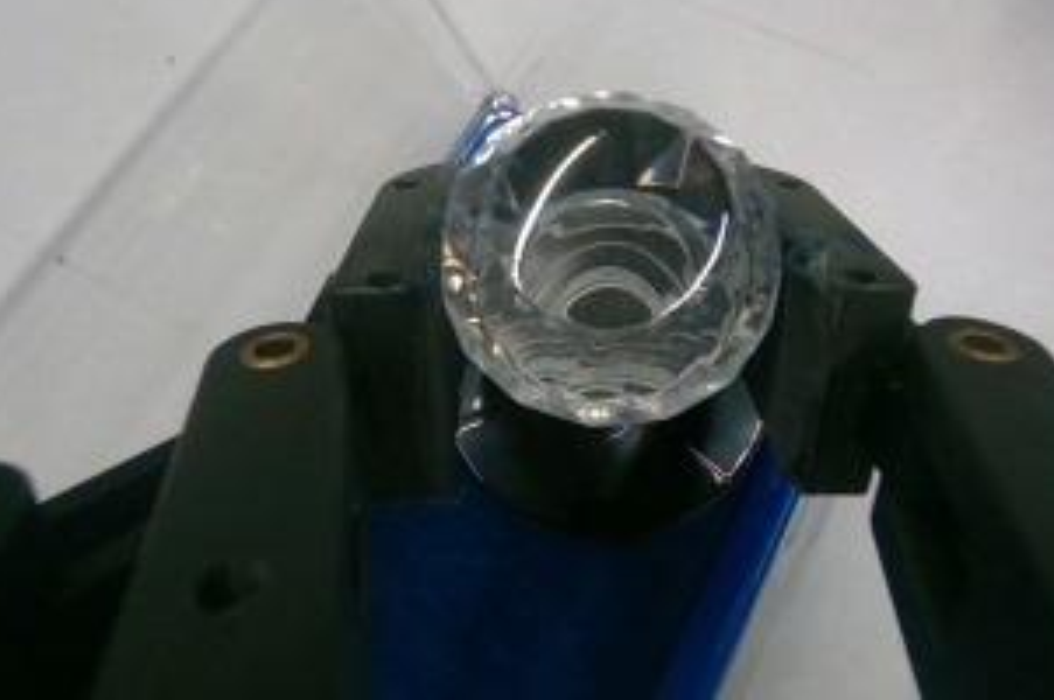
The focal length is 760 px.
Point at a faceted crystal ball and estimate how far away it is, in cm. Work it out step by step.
Pixel: (611, 239)
Edges: (611, 96), (611, 425)
Size in pixels = 425 − 96 = 329 px
Actual size ≈ 4.4 cm
Depth = focal length × actual size / size in pixels = 760 × 4.4 / 329 = 10.2 cm
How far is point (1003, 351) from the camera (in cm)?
7.6
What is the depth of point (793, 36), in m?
0.174
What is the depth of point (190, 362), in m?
0.152
